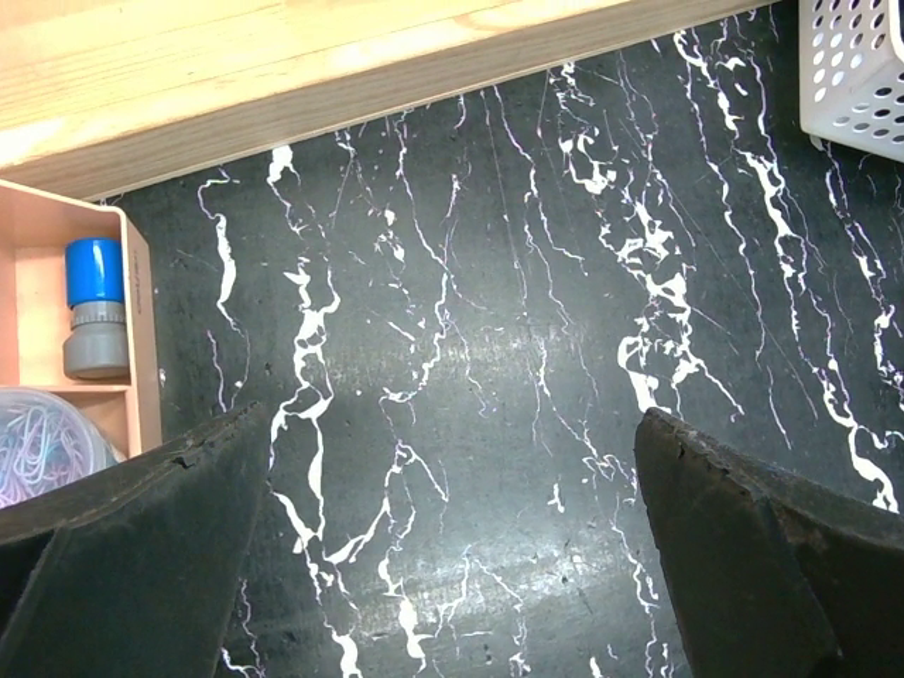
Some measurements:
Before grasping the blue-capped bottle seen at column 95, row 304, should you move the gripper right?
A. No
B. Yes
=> A. No
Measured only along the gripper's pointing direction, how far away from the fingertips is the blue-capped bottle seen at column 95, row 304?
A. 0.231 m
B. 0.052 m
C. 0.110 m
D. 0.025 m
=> C. 0.110 m
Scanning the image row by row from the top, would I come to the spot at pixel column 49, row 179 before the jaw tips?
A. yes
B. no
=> A. yes
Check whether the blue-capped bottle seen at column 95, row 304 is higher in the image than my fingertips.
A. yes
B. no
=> A. yes
